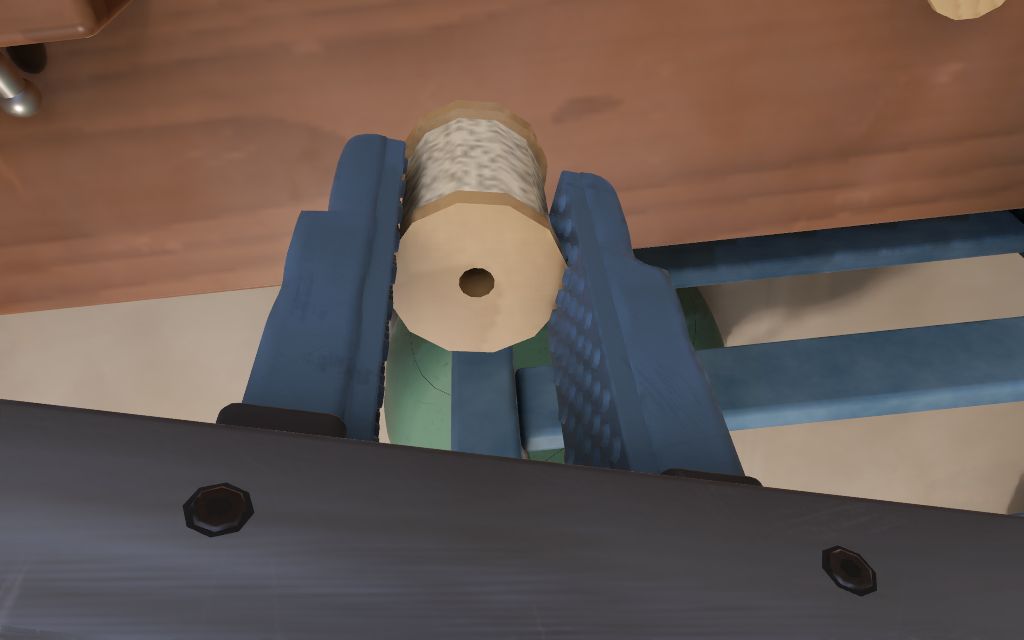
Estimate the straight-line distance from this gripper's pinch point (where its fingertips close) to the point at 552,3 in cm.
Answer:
14.7

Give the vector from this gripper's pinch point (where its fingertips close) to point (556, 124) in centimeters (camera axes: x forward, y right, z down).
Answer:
(14.5, 2.3, -5.0)

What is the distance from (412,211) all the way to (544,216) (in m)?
0.021

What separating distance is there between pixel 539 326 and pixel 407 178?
0.123ft

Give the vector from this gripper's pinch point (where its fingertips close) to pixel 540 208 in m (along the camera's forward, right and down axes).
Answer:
(-0.014, 0.012, 0.003)

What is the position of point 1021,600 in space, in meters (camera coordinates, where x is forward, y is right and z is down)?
(0.069, 0.043, 0.024)

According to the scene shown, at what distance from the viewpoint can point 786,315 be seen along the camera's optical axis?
1.334m

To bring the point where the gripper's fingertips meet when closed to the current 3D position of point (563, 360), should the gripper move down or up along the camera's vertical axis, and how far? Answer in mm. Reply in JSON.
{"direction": "down", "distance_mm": 28}

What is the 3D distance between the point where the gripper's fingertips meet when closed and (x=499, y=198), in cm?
2.7

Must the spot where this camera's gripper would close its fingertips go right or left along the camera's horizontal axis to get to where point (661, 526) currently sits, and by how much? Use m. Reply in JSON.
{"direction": "right", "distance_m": 0.019}

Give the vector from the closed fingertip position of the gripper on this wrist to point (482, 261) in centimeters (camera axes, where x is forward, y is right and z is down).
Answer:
(-2.2, 0.2, 1.3)

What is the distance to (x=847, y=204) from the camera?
0.324 metres

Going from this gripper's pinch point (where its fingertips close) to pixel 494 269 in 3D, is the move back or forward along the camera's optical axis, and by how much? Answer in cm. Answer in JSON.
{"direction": "back", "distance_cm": 2.1}

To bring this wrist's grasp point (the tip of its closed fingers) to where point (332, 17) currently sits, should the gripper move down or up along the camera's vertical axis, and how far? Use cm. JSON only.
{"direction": "up", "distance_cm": 7.9}

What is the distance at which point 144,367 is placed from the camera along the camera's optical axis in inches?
52.20

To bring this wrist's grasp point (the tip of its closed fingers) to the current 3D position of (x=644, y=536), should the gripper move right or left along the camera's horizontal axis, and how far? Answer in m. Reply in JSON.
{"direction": "right", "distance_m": 0.018}

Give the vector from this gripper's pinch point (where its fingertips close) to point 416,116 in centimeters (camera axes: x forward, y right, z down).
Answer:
(14.0, -2.8, -5.1)

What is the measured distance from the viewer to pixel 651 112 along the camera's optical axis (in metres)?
0.295

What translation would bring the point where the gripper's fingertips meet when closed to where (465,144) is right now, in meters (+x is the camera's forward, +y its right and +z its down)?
(-0.009, -0.001, -0.009)

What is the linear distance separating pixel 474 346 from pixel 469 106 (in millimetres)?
47
